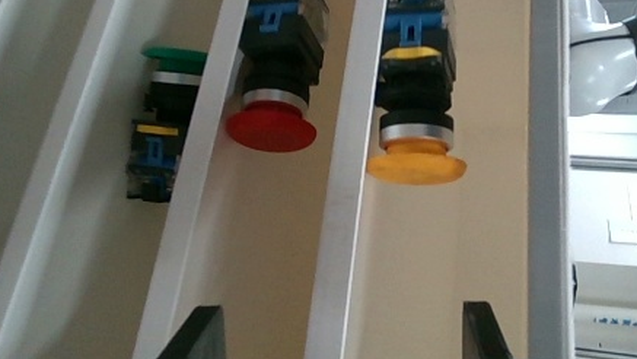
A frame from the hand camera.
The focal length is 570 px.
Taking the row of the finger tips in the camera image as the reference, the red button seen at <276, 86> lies above it.
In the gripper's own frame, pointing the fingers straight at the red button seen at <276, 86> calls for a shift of 3 centimetres to the left and 7 centimetres up.
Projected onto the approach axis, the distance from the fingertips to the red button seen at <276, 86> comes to 8 centimetres.
